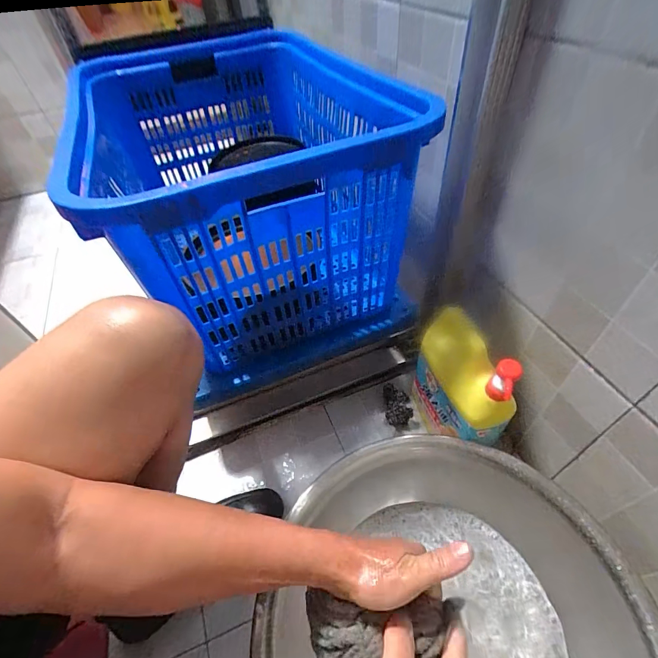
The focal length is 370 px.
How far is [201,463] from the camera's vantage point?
27.57 inches

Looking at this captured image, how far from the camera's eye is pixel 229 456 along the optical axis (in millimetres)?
711

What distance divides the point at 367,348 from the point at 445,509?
1.095 feet

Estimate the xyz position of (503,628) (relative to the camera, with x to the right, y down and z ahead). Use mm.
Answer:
(245, 421, 514)

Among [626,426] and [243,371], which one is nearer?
[626,426]

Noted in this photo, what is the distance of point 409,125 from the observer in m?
0.404

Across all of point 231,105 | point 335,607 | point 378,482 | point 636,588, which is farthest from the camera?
point 231,105

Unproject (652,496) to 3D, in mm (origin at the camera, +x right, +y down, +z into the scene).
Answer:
(388, 201, 438)

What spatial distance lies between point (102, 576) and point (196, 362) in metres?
0.181

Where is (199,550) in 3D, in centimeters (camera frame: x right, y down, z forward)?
(-11.0, 18.8, 30.9)

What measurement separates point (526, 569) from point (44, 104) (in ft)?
5.488

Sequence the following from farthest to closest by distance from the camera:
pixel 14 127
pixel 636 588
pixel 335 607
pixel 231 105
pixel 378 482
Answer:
pixel 14 127 > pixel 231 105 > pixel 378 482 > pixel 636 588 > pixel 335 607

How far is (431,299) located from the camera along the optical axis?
0.778 m

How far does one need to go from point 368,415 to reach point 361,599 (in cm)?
43.8

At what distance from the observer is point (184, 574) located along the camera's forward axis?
0.977 feet

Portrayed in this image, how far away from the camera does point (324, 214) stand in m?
0.477

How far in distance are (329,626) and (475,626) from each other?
300 mm

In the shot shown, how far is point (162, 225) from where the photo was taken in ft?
1.236

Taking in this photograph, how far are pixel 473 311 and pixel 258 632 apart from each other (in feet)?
2.073

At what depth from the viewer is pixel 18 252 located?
3.696ft

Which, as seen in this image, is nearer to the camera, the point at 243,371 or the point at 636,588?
the point at 636,588

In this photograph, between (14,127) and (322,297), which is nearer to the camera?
(322,297)

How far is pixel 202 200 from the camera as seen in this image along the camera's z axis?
0.374m
